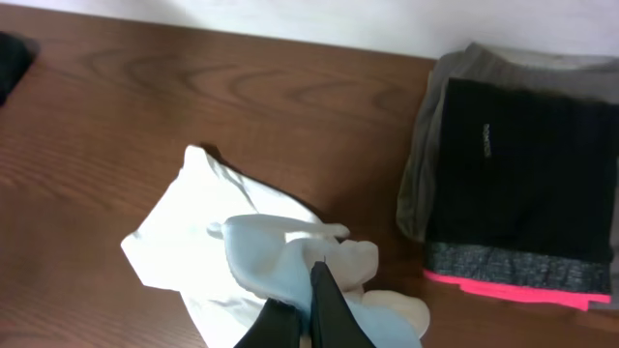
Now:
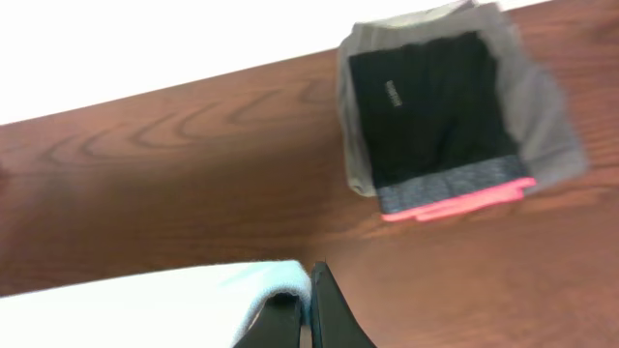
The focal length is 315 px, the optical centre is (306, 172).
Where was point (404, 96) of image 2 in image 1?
[496, 148]
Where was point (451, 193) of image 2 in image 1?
[512, 279]
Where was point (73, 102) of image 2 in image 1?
[132, 13]
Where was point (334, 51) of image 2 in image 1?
[431, 62]
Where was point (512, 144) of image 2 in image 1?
[608, 253]
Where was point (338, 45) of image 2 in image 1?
[437, 57]
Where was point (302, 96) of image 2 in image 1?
[377, 98]
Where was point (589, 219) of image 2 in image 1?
out of view
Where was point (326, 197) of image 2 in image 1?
[365, 220]
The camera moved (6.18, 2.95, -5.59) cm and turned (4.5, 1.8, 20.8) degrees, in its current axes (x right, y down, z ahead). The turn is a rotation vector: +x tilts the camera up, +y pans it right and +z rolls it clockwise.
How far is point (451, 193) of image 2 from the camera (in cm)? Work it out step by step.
Match in image 1: (512, 279)
Lens distortion: small
Corrected for the turn = (512, 279) rotated by (-4.5, -1.8, -20.8) degrees = (531, 225)
Parallax in x = 531 - 451 = 80 px
Pixels from centre = 531 - 306 = 225 px
Depth = (focal length · move right - pixels from centre · move ahead) / parallax = (315 · 6.18 - 225 · (-5.59)) / 80 = (1946.7 - (-1257.75)) / 80 = 3204.45 / 80 = 40.1 cm
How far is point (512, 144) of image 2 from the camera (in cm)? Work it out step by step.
Match in image 1: (608, 253)
Lens distortion: small
Corrected for the turn = (608, 253) rotated by (-4.5, -1.8, -20.8) degrees = (605, 167)
Parallax in x = 605 - 512 = 93 px
Pixels from centre = 605 - 306 = 299 px
Depth = (focal length · move right - pixels from centre · move ahead) / parallax = (315 · 6.18 - 299 · (-5.59)) / 93 = (1946.7 - (-1671.41)) / 93 = 3618.11 / 93 = 38.9 cm
